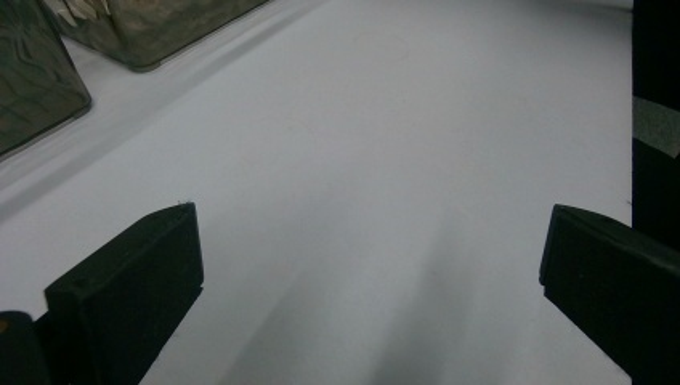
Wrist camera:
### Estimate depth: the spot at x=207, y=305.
0.126 m

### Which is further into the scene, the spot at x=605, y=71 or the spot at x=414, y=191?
the spot at x=605, y=71

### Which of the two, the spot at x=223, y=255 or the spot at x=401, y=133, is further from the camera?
the spot at x=401, y=133

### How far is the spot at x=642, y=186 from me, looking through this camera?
0.205 m

